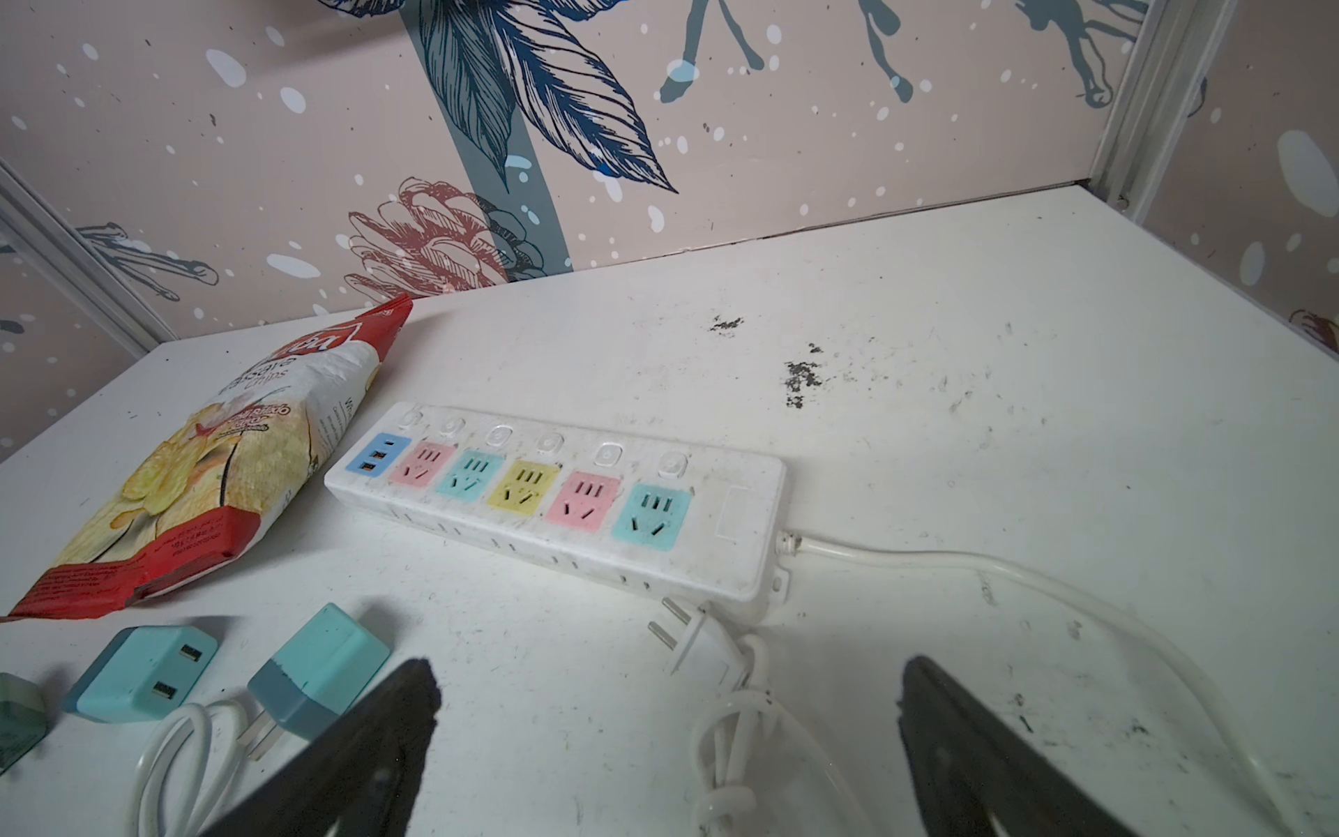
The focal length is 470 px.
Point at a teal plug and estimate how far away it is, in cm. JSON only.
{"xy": [314, 678], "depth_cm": 22.2}
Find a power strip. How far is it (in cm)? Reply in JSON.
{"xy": [648, 515], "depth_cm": 24.2}
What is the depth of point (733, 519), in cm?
23.1
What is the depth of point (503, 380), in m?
0.412
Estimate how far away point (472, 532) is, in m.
0.271
